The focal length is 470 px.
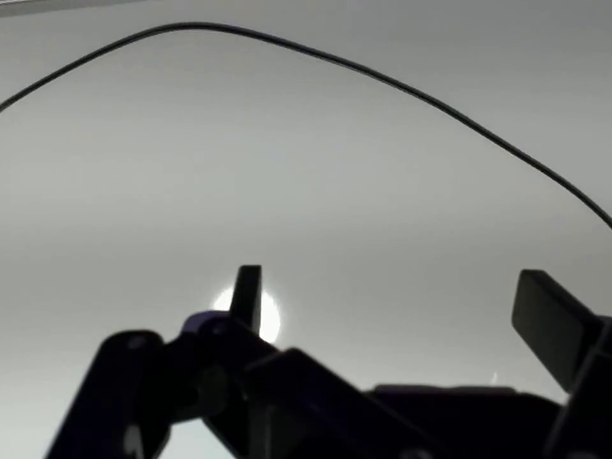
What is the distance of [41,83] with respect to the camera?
0.428 m

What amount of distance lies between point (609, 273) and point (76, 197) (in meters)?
0.530

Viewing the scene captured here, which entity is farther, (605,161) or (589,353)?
(605,161)

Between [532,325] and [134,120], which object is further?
[134,120]

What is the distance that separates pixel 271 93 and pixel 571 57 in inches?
9.92

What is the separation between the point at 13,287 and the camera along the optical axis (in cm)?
51.9

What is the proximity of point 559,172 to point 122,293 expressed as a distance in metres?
0.453

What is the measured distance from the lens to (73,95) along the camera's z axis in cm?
43.2

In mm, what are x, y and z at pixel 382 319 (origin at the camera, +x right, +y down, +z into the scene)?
(81, 95, 493)

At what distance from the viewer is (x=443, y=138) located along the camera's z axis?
41.9cm

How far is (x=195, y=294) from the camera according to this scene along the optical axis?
502 millimetres

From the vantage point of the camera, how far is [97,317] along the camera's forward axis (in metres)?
0.524

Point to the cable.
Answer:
(369, 71)

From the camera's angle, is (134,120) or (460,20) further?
(134,120)

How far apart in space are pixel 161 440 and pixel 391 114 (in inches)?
14.07

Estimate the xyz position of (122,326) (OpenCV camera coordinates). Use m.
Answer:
(-0.205, 0.108, 0.525)

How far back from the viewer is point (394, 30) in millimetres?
389

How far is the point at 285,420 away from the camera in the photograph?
0.294 feet
